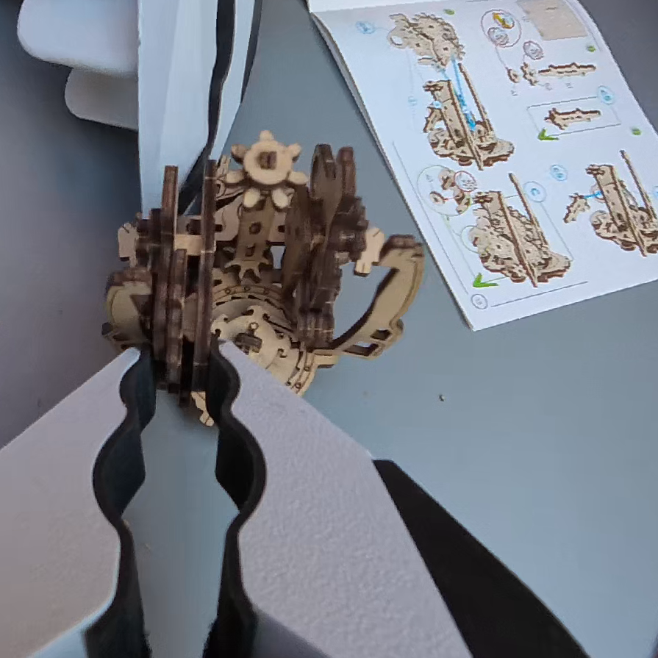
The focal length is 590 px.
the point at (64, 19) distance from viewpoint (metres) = 0.168
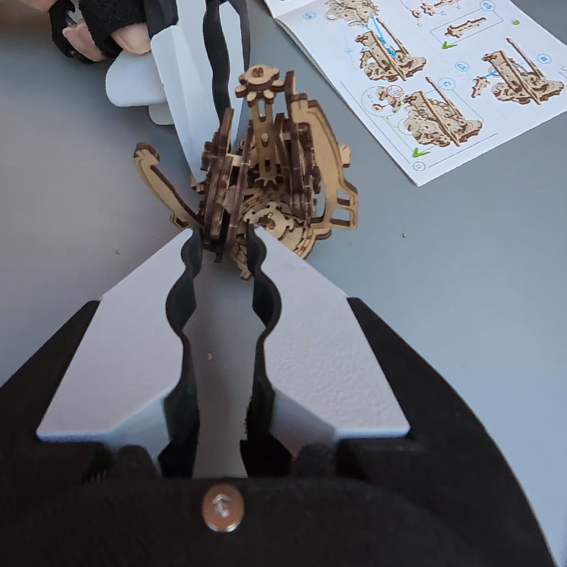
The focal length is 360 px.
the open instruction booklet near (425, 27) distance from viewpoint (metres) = 0.238
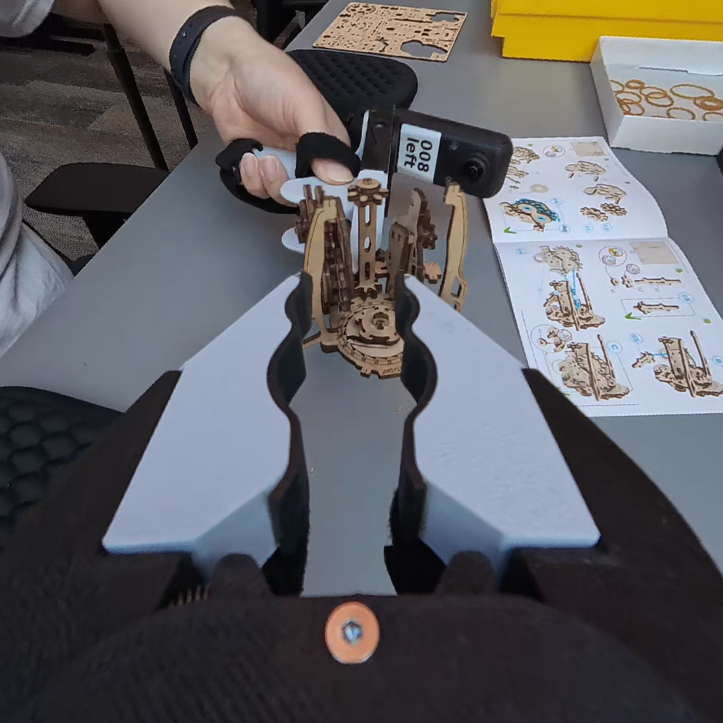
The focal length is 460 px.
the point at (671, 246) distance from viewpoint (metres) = 0.350
